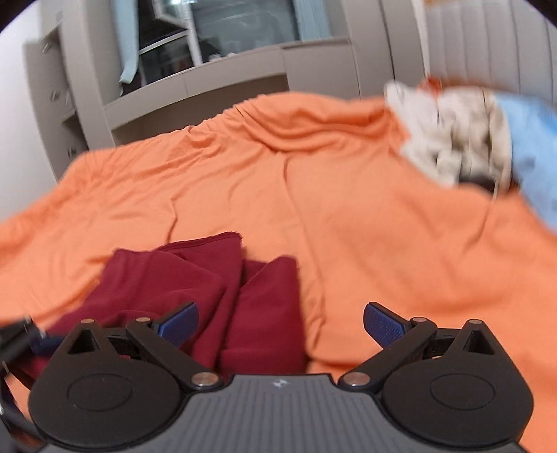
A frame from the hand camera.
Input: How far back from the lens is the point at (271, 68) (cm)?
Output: The depth is 136.1 centimetres.
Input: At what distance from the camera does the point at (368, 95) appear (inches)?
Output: Depth: 57.5 inches.
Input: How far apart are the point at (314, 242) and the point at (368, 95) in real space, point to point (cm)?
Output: It's about 160.1 centimetres.
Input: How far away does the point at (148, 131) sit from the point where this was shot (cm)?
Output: The depth is 167.4 centimetres.
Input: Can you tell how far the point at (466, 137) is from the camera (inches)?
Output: Roughly 14.9 inches.
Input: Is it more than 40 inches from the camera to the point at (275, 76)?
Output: Yes.
